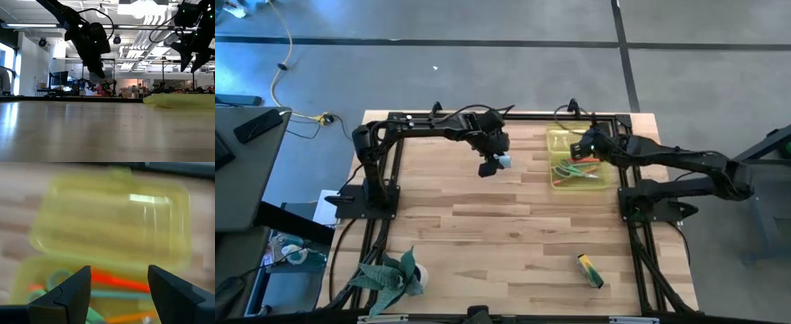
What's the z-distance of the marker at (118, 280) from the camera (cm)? From the viewpoint of this photo, the marker at (118, 280) is 23.1 cm away.
